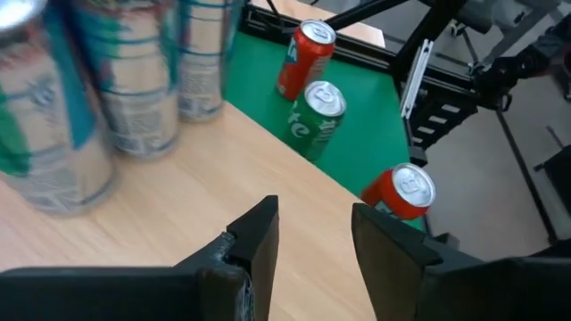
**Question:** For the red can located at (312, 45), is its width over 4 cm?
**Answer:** Yes

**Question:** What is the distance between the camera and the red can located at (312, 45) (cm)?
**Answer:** 41.2 cm

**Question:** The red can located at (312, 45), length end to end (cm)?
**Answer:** 12.7 cm

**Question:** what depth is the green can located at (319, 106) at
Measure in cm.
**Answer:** 34.0 cm

